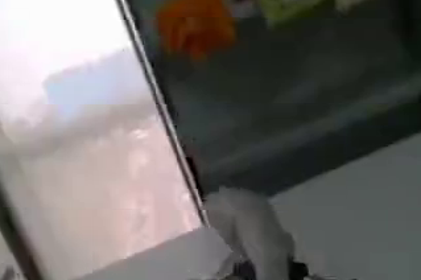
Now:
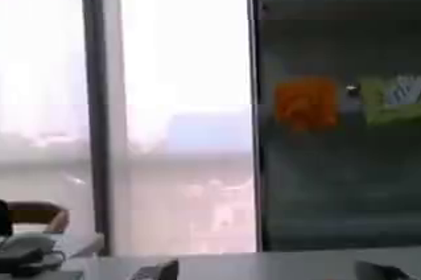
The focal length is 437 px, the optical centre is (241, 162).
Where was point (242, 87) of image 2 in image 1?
[113, 25]
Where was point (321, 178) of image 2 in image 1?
[234, 99]
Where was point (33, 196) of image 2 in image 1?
out of view
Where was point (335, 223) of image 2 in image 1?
[269, 144]
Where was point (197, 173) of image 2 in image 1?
[97, 137]
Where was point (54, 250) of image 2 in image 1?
out of view
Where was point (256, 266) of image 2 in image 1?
[219, 245]
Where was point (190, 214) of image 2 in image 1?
[107, 183]
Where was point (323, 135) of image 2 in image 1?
[222, 51]
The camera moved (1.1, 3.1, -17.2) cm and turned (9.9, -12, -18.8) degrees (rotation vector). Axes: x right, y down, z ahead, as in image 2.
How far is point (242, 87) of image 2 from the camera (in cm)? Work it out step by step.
In image 1: (113, 25)
Lens distortion: small
Without the rotation = (113, 25) rotated by (-9.9, 12, 18.8) degrees = (245, 89)
Shift in x = 245 - 242 = 3 px, too small to triangulate
Depth by eye: about 183.8 cm
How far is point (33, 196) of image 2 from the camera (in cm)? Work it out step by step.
In image 1: out of view, so can't triangulate
Depth by eye: about 195.2 cm
